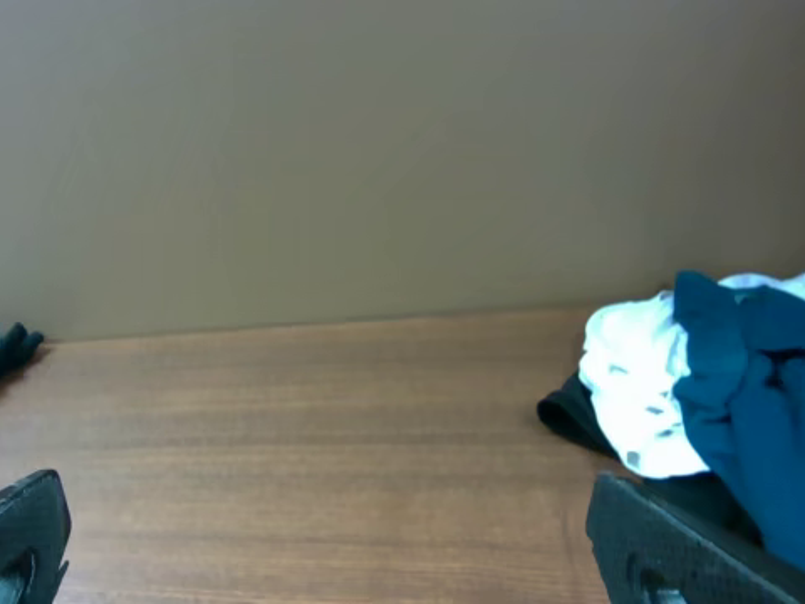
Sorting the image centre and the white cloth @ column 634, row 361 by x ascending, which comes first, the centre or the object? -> the centre
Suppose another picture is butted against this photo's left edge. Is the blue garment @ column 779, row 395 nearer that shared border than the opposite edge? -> no
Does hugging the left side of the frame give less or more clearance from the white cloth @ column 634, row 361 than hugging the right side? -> more
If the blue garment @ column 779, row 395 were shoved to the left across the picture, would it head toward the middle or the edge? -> the middle
